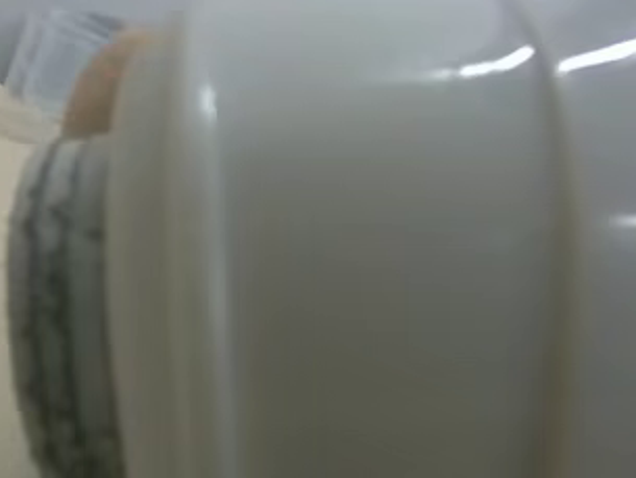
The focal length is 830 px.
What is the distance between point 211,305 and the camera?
0.174ft

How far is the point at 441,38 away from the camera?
6.4 cm

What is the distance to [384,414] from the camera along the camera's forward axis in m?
0.055

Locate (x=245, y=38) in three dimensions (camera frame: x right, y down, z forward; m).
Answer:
(-0.006, -0.015, 0.063)

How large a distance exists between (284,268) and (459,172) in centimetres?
1.4

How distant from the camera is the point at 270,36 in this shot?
63 mm

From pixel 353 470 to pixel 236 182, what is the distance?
0.021 m

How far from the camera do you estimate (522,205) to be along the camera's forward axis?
0.057 m

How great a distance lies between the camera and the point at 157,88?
0.193 feet

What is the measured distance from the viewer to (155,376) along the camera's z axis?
5.4cm

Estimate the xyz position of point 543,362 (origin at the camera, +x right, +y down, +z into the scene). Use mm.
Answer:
(15, 8, 56)

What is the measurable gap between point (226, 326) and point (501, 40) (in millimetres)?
30

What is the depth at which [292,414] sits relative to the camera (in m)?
0.054

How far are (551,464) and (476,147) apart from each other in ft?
0.072

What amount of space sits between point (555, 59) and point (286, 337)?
0.092ft

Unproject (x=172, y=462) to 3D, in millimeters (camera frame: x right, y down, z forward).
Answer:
(-10, 15, 53)

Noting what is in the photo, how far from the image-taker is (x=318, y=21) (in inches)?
2.57
